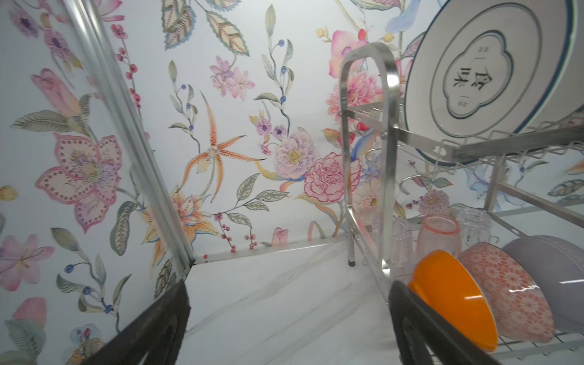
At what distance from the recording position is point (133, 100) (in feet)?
1.50

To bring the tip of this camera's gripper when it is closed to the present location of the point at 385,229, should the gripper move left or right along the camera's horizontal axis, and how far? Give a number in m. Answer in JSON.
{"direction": "right", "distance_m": 0.125}

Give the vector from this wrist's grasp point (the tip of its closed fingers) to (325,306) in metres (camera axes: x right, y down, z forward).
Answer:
(0.074, 0.187, 0.311)

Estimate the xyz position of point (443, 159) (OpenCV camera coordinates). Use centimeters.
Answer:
(12.3, -1.3, 16.4)

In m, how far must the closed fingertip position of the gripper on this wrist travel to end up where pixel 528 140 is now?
0.21

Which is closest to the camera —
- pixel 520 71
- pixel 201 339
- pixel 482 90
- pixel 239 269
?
pixel 520 71

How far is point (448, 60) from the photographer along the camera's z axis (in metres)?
0.29

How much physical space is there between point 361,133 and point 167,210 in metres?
0.53

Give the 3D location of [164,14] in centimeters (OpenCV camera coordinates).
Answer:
(-24.9, -30.4, 40.9)

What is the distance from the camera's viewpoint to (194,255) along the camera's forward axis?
60.8 centimetres

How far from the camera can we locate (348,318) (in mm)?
379

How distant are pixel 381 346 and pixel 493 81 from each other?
0.38 m

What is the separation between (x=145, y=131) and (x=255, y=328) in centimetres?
46.8

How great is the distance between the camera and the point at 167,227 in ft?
1.77

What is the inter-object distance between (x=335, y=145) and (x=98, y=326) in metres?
0.57

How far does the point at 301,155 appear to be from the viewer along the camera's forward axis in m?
0.53

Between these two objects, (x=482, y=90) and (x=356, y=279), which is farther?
(x=356, y=279)

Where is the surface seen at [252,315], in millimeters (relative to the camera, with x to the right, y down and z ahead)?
(-74, 259, 411)

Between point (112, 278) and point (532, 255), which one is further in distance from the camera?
point (112, 278)

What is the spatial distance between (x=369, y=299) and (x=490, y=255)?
212 mm

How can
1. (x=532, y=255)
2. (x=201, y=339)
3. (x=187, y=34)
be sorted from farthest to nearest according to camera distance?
(x=187, y=34), (x=201, y=339), (x=532, y=255)

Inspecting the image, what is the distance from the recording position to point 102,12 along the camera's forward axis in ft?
1.31

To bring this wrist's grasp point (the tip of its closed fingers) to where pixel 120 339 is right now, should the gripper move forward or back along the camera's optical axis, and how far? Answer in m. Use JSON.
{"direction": "back", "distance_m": 0.030}

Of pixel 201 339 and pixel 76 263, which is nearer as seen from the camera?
pixel 76 263

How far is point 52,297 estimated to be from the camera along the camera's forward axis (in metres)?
0.29

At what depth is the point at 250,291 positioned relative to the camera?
46.1 cm

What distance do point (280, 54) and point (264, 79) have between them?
0.193 ft
